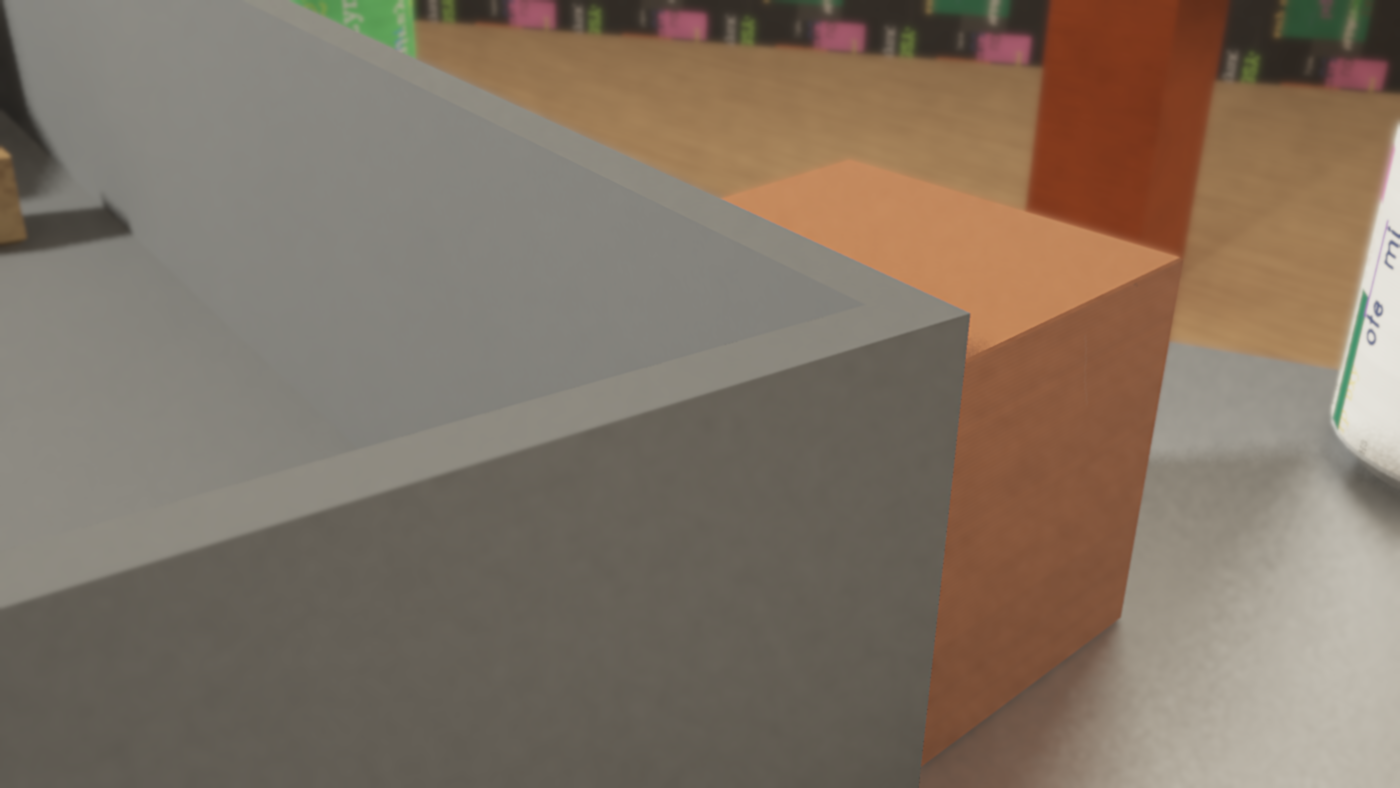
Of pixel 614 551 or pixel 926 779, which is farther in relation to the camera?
pixel 926 779

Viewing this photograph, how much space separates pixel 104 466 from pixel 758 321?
5.87 inches

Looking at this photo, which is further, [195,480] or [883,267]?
[195,480]

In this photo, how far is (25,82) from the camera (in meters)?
0.41

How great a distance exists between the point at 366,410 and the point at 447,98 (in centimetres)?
7.2

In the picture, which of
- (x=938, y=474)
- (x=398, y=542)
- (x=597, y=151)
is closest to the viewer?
(x=398, y=542)

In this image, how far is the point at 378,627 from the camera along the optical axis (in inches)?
4.21

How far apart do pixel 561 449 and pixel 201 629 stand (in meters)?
0.03

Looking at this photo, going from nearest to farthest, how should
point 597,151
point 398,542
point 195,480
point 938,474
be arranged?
1. point 398,542
2. point 938,474
3. point 597,151
4. point 195,480

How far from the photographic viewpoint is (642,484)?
0.384ft

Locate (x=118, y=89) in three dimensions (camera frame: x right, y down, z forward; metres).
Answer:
(-0.130, -0.068, 0.329)

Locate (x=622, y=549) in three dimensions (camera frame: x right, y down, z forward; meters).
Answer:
(-0.006, 0.013, 0.119)

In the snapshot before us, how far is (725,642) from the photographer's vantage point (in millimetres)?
130

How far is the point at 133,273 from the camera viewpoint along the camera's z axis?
32.9cm

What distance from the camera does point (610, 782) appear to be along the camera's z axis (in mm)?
128

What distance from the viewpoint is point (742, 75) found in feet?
9.81

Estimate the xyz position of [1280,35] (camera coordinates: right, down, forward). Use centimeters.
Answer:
(117.1, -72.3, 296.0)

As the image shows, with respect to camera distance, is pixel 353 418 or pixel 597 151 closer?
pixel 597 151

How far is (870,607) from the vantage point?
14.1cm

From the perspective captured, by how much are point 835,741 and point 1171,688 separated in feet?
0.26

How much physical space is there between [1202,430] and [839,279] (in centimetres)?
16.0

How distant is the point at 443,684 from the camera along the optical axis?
4.43 inches
